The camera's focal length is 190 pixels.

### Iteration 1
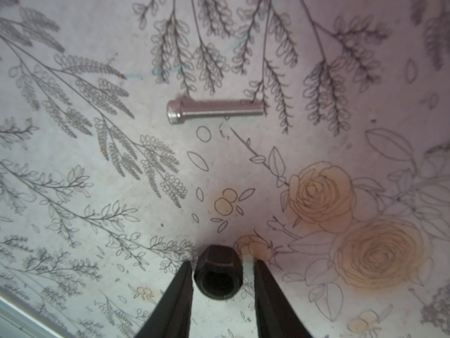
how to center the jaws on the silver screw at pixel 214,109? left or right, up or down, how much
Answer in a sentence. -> The move is 4 mm to the left and 73 mm up.
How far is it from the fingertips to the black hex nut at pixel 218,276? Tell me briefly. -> 7 mm away.

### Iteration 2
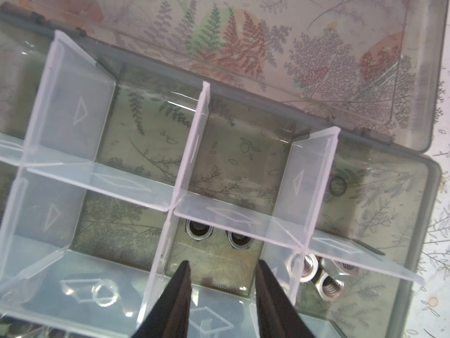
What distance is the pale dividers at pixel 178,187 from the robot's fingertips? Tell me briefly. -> 46 mm from the fingertips.

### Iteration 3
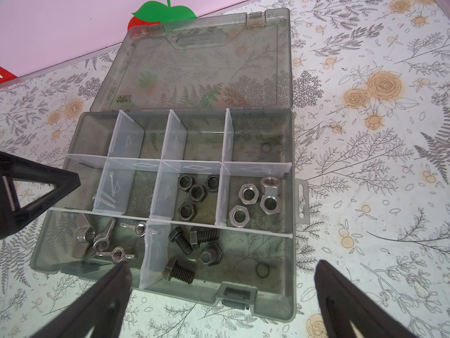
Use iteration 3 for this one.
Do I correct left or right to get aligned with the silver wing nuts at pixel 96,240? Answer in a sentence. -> That's left.
